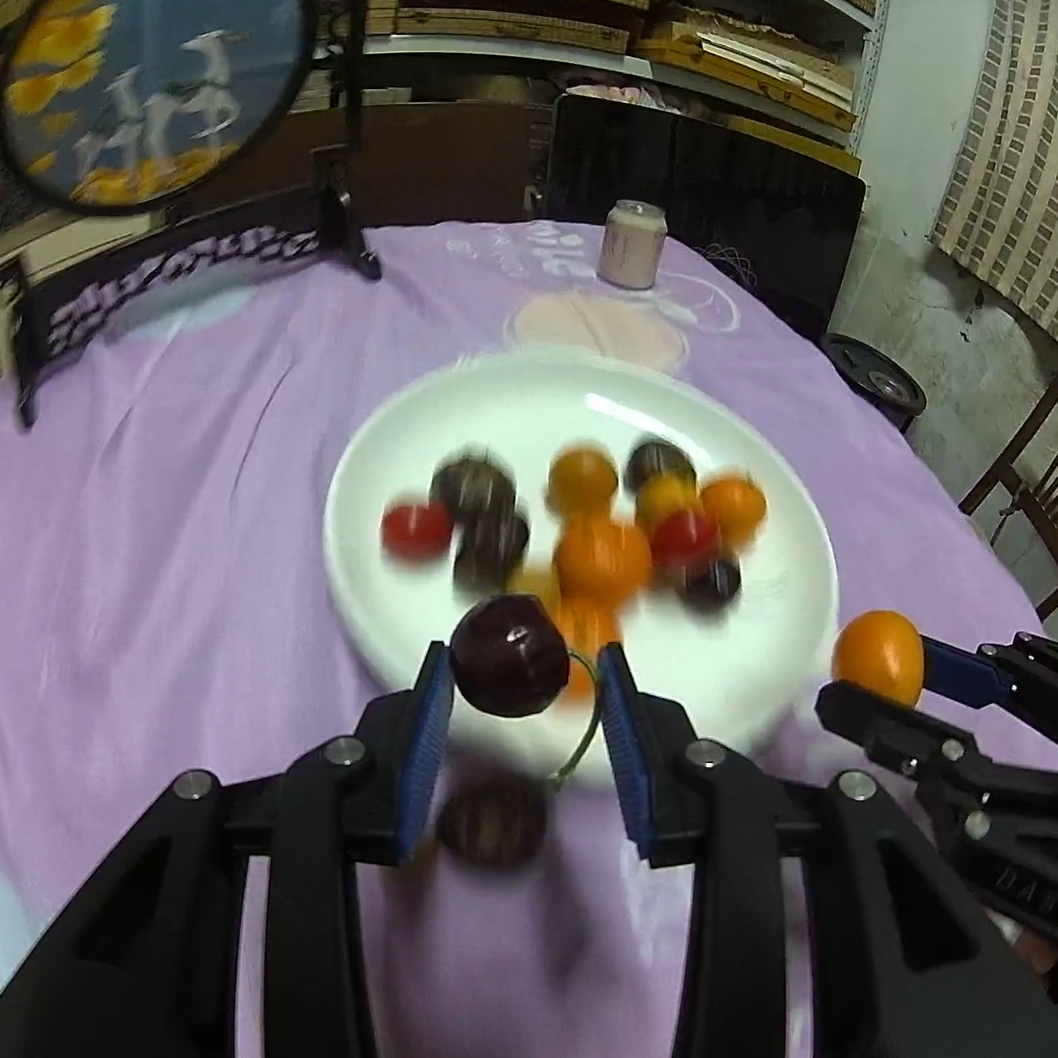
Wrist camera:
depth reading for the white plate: 0.219 meters.
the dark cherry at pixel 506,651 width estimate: 0.026 meters.
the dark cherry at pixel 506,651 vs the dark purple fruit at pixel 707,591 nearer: The dark cherry.
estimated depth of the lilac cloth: 0.197 meters.
